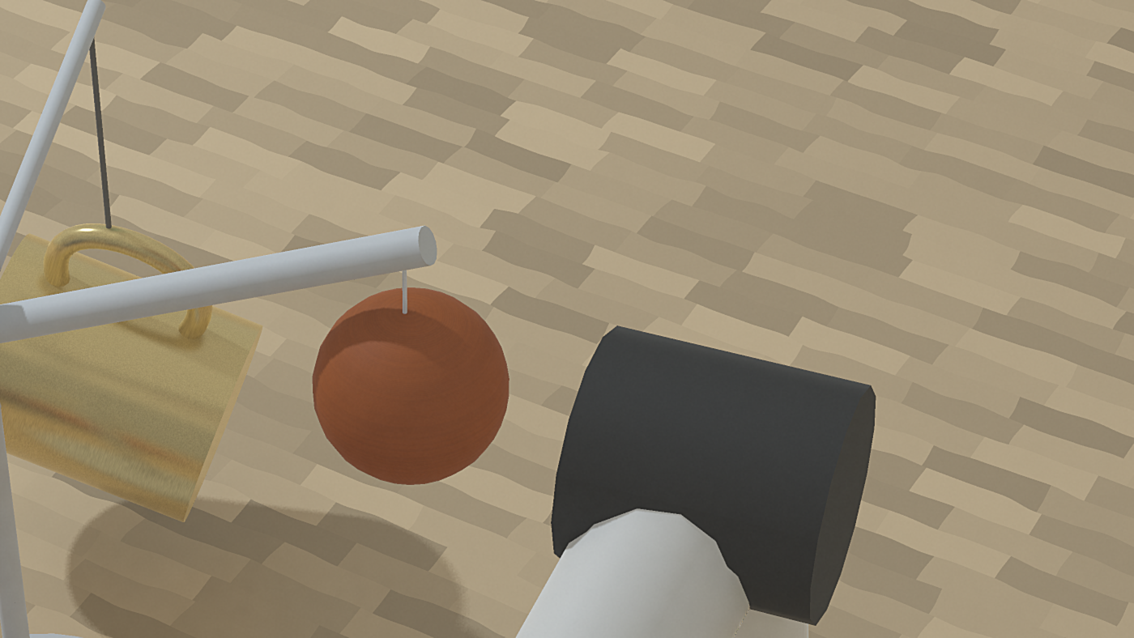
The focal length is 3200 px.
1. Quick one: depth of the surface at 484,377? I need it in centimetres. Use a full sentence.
From where the picture was taken, the surface at 484,377 is about 106 cm away.
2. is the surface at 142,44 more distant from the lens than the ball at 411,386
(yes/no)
Yes
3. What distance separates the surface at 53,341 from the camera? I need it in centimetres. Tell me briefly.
The surface at 53,341 sits 125 cm from the camera.
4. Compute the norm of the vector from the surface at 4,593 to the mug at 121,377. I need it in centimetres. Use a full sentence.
The actual distance between the surface at 4,593 and the mug at 121,377 is close to 11 cm.
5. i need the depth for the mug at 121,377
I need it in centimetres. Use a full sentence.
In camera coordinates, the mug at 121,377 has a depth of 125 cm.
